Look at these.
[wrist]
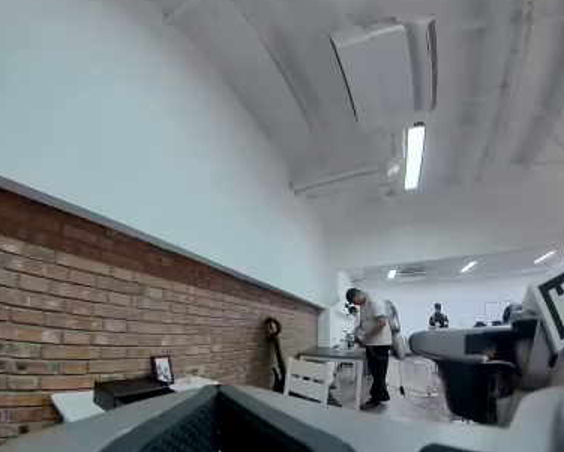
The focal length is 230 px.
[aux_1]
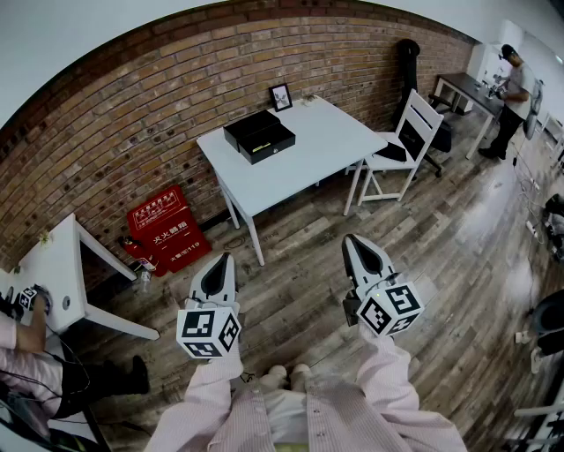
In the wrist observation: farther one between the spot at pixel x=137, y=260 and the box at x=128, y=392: The spot at pixel x=137, y=260
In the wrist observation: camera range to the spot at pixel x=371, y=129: 7.1 ft
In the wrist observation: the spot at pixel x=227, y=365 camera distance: 4.3 ft
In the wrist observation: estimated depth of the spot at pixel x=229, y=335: 4.7 ft
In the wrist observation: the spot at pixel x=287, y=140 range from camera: 9.1 ft
